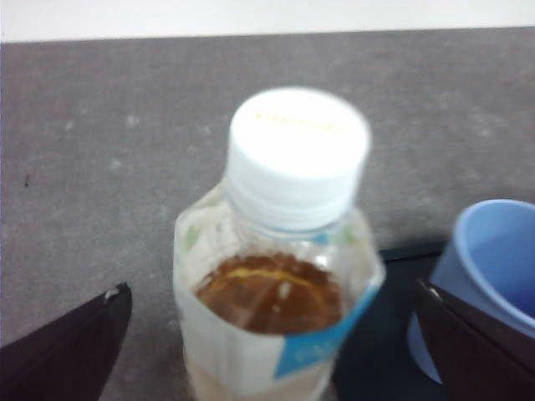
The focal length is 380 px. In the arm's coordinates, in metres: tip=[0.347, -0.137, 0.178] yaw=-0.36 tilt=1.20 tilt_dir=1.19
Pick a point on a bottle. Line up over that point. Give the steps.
Bottle: pixel (276, 276)
Where the gripper would land: (276, 292)
Gap right in the image ≈ -0.001 m
Gap up in the image ≈ 0.003 m
Image right, in the arm's axes = (cos(yaw), sin(yaw)) = (cos(-0.36), sin(-0.36)) = (0.936, -0.352)
Image up, in the arm's axes = (-sin(yaw), cos(yaw)) = (0.352, 0.936)
Move = gap right · image right + gap up · image up = -0.001 · (0.936, -0.352) + 0.003 · (0.352, 0.936) = (0.000, 0.003) m
Target = tip + move = (0.347, -0.137) + (0.000, 0.003) = (0.347, -0.134) m
Length of the move = √(0.000² + 0.003²) = 0.003 m
Lined up already (within 0.02 m)? 0.003 < 0.02, so yes
